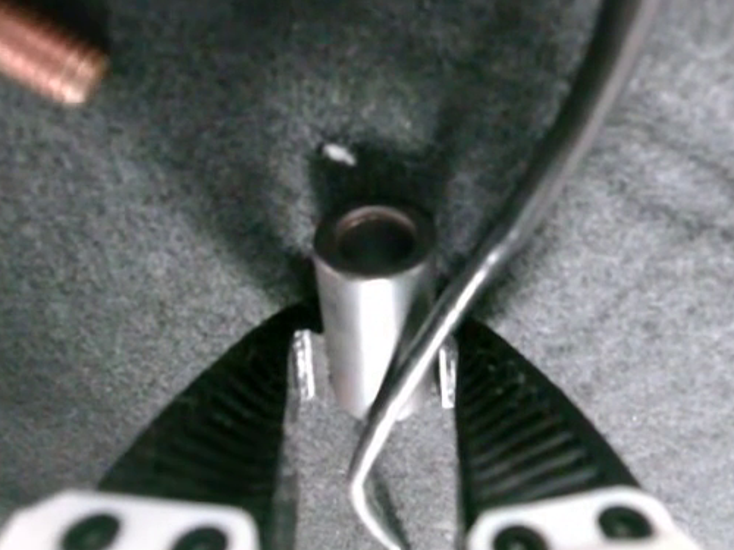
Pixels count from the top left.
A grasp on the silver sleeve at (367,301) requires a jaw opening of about 1.8cm.
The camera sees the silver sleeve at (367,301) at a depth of 10.4cm.
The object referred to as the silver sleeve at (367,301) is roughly 3.3cm long.
